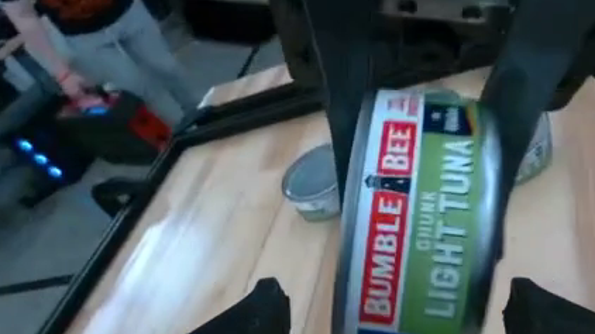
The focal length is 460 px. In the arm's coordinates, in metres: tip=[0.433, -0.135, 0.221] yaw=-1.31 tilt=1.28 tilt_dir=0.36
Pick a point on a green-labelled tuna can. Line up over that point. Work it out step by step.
Green-labelled tuna can: pixel (419, 241)
Going straight down, the gripper lands at: (395, 303)
Error right in the picture ≈ 0.009 m
Error up in the picture ≈ 0.006 m
Picture right, in the arm's axes = (cos(yaw), sin(yaw)) = (cos(-1.31), sin(-1.31)) = (0.258, -0.966)
Picture up, in the arm's axes = (-sin(yaw), cos(yaw)) = (0.966, 0.258)
Move = error right × picture right + error up × picture up = 0.009 × (0.258, -0.966) + 0.006 × (0.966, 0.258) = (0.008, -0.007) m
New position = tip + move = (0.433, -0.135) + (0.008, -0.007) = (0.441, -0.142) m
Length of the move = √(0.008² + (-0.007)²) = 0.011 m
Already lined up (within 0.02 m)? 0.011 < 0.02, so yes
